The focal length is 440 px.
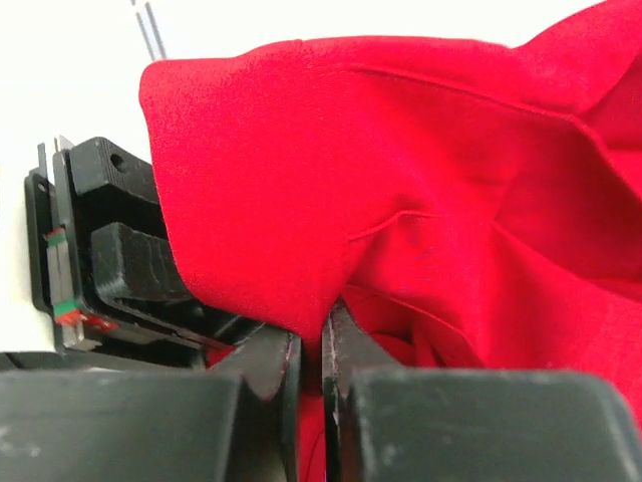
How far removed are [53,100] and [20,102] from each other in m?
0.05

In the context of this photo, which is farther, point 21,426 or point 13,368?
point 13,368

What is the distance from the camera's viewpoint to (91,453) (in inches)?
1.17

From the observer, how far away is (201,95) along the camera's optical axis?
0.328 feet

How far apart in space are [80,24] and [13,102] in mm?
159

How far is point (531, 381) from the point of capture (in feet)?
0.11

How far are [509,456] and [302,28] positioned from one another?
2.146 feet

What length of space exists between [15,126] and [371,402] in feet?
2.66

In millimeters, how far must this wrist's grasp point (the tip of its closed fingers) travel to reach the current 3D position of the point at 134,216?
71

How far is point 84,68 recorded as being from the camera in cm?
71.5

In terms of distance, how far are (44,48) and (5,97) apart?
9.3cm

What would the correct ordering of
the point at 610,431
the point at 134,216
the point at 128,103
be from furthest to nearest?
the point at 128,103, the point at 134,216, the point at 610,431

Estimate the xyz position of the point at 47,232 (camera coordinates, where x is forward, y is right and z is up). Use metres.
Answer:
(0.139, -0.088, 0.003)

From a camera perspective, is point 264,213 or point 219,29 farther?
point 219,29

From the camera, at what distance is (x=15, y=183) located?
13.3cm

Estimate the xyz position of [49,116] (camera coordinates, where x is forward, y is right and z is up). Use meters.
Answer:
(0.701, -0.441, 0.201)

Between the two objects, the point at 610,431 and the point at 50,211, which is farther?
the point at 50,211

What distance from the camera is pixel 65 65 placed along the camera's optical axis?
687 mm

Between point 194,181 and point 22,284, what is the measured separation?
0.07 m

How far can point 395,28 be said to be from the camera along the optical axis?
0.52 metres

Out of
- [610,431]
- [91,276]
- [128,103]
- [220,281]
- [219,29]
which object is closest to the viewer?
[610,431]

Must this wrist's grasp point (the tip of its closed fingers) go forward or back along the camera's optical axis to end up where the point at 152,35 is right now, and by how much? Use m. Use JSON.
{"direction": "forward", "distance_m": 0.638}

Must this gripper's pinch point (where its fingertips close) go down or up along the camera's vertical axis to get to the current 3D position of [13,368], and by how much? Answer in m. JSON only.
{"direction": "down", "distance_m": 0.028}

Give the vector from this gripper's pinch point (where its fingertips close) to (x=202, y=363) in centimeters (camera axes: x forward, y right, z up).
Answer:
(4.7, -5.1, -3.5)

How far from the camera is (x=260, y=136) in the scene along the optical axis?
10.1cm

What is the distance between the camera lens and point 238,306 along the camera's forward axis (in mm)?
100

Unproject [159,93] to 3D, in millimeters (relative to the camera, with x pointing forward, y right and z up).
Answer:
(99, -37, 34)
